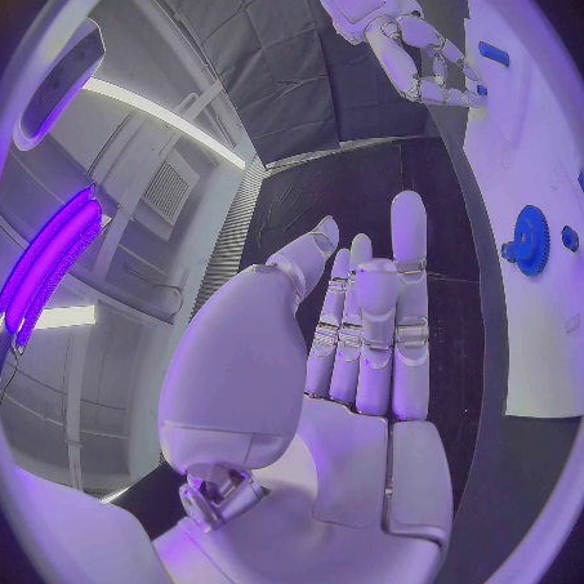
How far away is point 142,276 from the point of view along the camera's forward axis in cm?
128.0

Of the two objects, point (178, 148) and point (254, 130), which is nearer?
point (254, 130)

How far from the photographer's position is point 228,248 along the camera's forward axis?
1338 mm

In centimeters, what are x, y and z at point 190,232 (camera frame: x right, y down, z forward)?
(-100.7, -47.3, 154.2)

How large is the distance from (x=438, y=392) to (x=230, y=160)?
2230 mm

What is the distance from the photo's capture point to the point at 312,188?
110.0cm

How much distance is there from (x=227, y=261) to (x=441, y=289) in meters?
1.356

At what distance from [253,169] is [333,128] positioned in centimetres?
92.5

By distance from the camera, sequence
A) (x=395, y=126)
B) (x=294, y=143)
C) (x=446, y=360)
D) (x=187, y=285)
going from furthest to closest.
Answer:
(x=187, y=285) > (x=294, y=143) > (x=395, y=126) > (x=446, y=360)

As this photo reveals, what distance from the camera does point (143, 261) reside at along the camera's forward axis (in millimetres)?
1287

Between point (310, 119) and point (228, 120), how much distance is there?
1.929 metres

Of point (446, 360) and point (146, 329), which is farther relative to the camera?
point (146, 329)

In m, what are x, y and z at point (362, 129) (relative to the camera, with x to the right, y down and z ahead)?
(0.459, -0.859, 0.918)

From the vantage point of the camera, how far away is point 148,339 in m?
1.279

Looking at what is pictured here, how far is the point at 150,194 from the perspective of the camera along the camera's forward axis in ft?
4.066

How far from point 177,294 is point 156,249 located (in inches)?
17.13

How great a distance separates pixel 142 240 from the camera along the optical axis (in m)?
1.271

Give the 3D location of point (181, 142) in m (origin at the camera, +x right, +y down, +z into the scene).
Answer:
(-1.219, -1.316, 1.450)

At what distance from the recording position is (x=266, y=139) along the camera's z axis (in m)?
1.107

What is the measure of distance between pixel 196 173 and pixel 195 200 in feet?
0.936

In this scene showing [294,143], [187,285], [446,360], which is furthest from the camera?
[187,285]

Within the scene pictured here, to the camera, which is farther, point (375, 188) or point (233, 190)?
point (233, 190)

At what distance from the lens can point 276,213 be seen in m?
1.192
